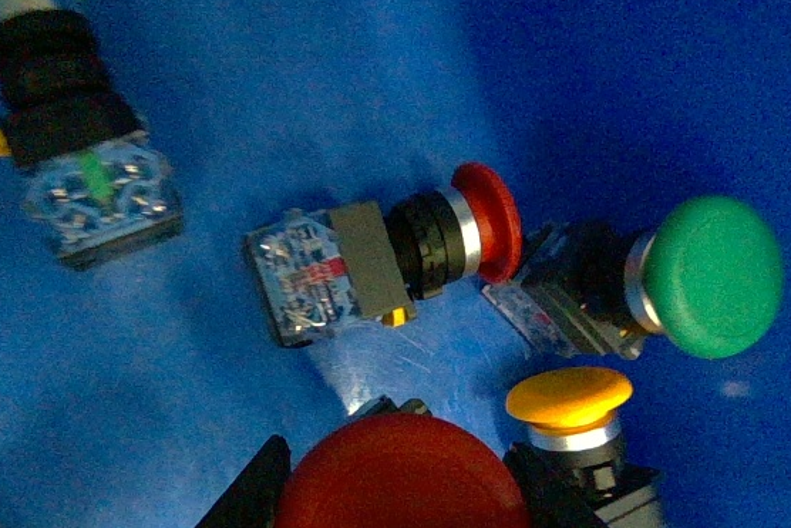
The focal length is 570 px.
[INFO] the yellow cap at column 568, row 402 depth (from camera): 6.6in
[INFO] max dimension of the yellow cap at column 568, row 402: 1.4in
